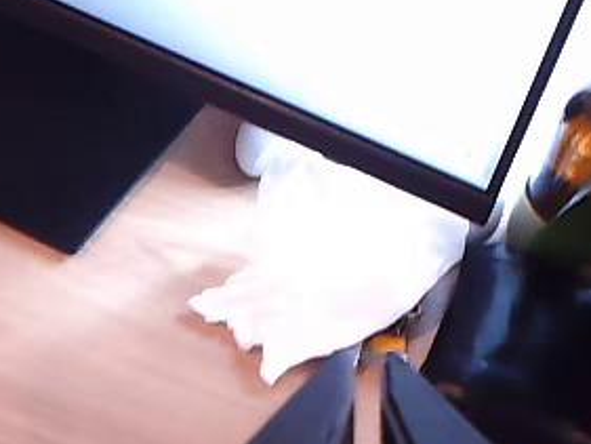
Depth estimate for the white tissue at (327,261), please. Measure in inches.
Answer: 18.9
distance camera the surface at (287,299)
Measure in inches.
Answer: 19.0
Need depth of the surface at (34,375) from the camera. Measure in inches.
Answer: 18.1
The surface at (141,261) to the white tissue at (327,261), how far? Measure in inches.
Answer: 4.0
